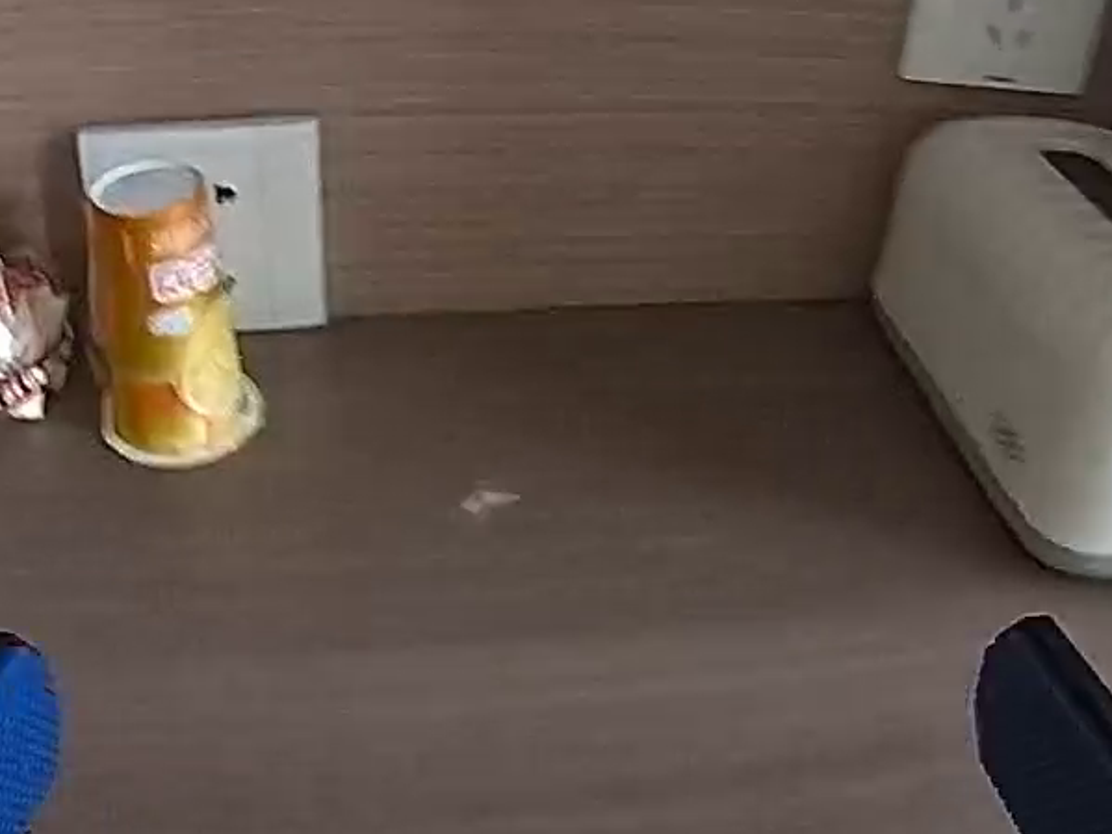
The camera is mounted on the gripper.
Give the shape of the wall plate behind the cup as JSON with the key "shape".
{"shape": "square"}
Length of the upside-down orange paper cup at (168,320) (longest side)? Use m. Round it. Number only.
0.09
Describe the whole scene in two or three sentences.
A brown wood-grain surface meets a matching wall panel, with a pale rounded appliance on the right and an orange and yellow cup standing upside down on the left. White wall plates are mounted on the panel, and a crumpled item is partly visible at the left edge. A blue gripper tip and a black one show at the lower corners, and a small pale scrap lies on the surface between them.
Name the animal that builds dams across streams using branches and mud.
The beaver
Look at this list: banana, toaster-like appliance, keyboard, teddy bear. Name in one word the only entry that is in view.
Appliance
